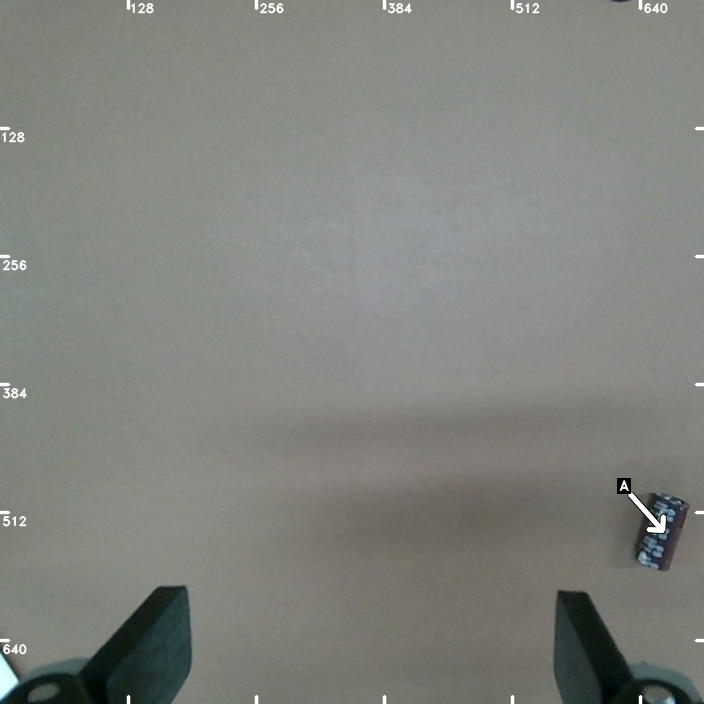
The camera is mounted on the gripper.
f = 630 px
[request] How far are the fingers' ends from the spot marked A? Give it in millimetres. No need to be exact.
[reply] 436
